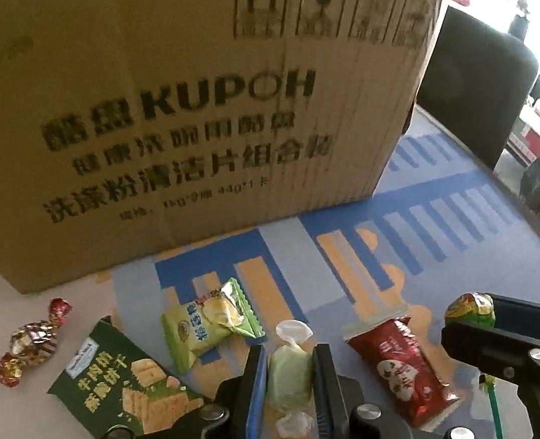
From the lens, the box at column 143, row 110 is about 0.097 meters away.
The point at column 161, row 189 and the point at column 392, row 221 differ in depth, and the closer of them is the point at column 161, row 189.
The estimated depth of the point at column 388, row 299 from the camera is 0.150 meters.
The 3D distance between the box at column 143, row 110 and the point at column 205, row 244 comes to 0.089 meters.
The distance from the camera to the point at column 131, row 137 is 0.103 meters.
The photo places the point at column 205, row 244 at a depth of 0.168 meters.
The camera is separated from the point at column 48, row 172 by 0.096 meters.
